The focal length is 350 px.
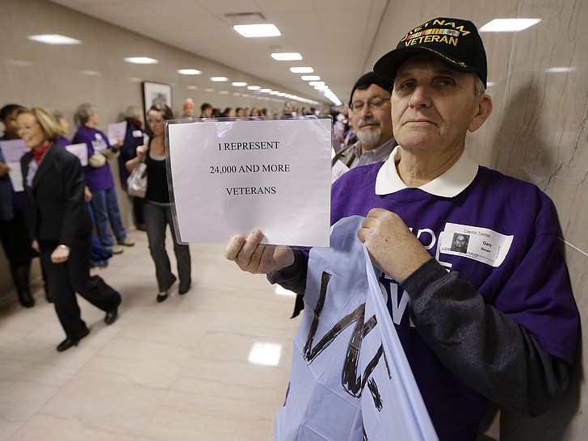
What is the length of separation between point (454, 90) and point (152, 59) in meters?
6.22

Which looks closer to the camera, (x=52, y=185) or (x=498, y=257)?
(x=498, y=257)

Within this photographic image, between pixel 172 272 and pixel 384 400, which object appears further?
pixel 172 272

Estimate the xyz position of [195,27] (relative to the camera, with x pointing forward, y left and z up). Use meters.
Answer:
(5.06, 1.44, 2.81)

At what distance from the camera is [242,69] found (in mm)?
10224

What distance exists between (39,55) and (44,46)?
0.14 metres

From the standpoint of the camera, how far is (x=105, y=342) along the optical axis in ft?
8.81

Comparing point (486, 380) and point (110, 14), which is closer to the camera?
point (486, 380)

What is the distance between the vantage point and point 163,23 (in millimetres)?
4846

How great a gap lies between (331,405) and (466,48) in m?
0.88

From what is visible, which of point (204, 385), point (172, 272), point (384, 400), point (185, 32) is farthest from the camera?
point (185, 32)

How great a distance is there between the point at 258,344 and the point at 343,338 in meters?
2.02

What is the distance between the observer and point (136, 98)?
5.41 metres

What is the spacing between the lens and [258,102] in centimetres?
1420

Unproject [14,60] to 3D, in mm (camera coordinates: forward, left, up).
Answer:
(3359, 2725, 1556)

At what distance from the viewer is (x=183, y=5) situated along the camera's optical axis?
399 centimetres

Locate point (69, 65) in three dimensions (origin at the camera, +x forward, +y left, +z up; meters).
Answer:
(4.09, 2.66, 1.84)

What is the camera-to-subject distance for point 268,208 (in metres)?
0.77

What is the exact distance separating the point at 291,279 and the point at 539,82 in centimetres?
79

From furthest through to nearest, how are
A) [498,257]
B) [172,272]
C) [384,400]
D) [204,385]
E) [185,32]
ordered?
[185,32]
[172,272]
[204,385]
[498,257]
[384,400]

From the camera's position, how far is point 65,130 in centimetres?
376

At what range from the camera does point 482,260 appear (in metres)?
0.77

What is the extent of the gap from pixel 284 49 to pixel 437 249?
23.2 ft
